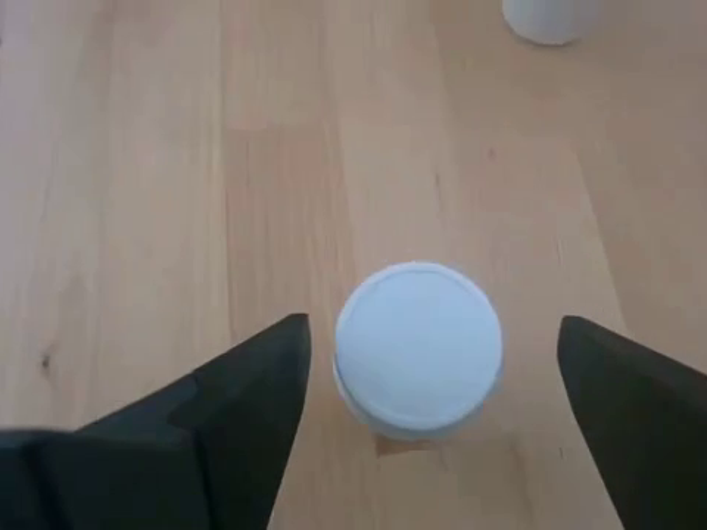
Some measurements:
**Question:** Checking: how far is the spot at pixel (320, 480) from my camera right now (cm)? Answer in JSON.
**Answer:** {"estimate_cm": 15.6}

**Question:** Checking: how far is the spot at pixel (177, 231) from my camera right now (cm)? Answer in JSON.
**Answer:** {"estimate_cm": 18.8}

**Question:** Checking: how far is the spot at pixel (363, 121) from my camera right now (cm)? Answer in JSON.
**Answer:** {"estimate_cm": 19.9}

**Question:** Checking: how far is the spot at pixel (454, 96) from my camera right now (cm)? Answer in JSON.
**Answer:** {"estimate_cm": 20.0}

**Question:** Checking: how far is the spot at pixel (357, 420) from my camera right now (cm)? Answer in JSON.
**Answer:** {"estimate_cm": 16.1}

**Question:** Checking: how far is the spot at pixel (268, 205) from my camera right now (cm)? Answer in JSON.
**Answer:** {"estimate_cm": 19.0}

